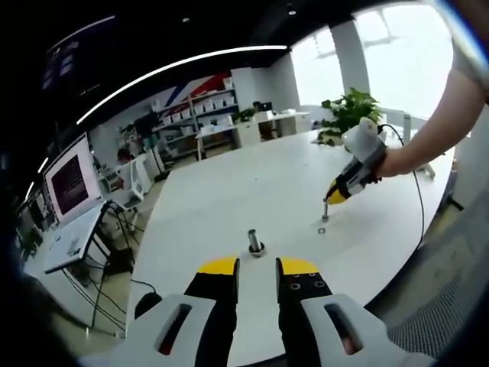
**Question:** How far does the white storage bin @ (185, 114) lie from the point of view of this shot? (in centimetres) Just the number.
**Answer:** 469.7

